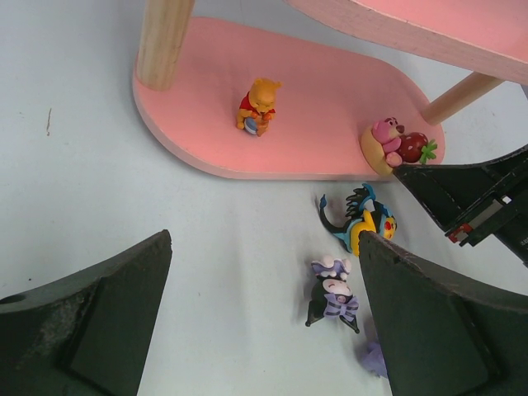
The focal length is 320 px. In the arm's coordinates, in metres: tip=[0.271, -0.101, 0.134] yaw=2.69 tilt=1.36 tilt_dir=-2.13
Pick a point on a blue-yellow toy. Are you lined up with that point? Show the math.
Blue-yellow toy: pixel (378, 220)
Going straight down, the gripper lands at: (198, 287)
Gap right in the picture ≈ 0.161 m
Gap up in the picture ≈ 0.068 m
Picture right, in the arm's axes = (cos(yaw), sin(yaw)) = (cos(2.69), sin(2.69)) = (-0.900, 0.436)
Picture up, in the arm's axes = (-sin(yaw), cos(yaw)) = (-0.436, -0.900)
Move = gap right * picture right + gap up * picture up = 0.161 * (-0.900, 0.436) + 0.068 * (-0.436, -0.900) = (-0.175, 0.009) m
Goal = tip + move = (0.271, -0.101) + (-0.175, 0.009) = (0.096, -0.092) m
Length of the move = sqrt((-0.175)^2 + 0.009^2) = 0.175 m
Lined up (within 0.02 m)? 0.175 >= 0.02, so no
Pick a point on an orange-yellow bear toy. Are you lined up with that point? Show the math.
Orange-yellow bear toy: pixel (256, 113)
Going straight down, the gripper lands at: (198, 287)
Gap right in the picture ≈ 0.024 m
Gap up in the picture ≈ 0.137 m
Picture right, in the arm's axes = (cos(yaw), sin(yaw)) = (cos(2.69), sin(2.69)) = (-0.900, 0.436)
Picture up, in the arm's axes = (-sin(yaw), cos(yaw)) = (-0.436, -0.900)
Move = gap right * picture right + gap up * picture up = 0.024 * (-0.900, 0.436) + 0.137 * (-0.436, -0.900) = (-0.081, -0.113) m
Goal = tip + move = (0.271, -0.101) + (-0.081, -0.113) = (0.190, -0.214) m
Length of the move = sqrt((-0.081)^2 + (-0.113)^2) = 0.139 m
Lined up (within 0.02 m)? 0.139 >= 0.02, so no
